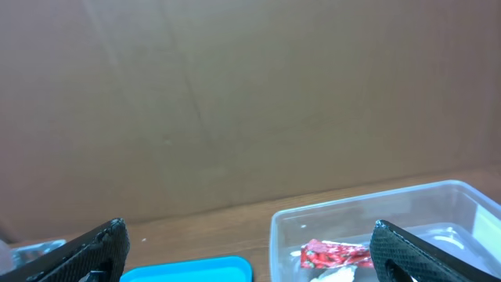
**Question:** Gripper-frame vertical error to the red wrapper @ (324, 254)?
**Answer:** 27.3 cm down.

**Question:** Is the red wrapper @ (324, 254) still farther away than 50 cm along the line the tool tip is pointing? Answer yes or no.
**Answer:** No.

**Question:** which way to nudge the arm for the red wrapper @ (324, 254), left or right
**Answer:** Right.

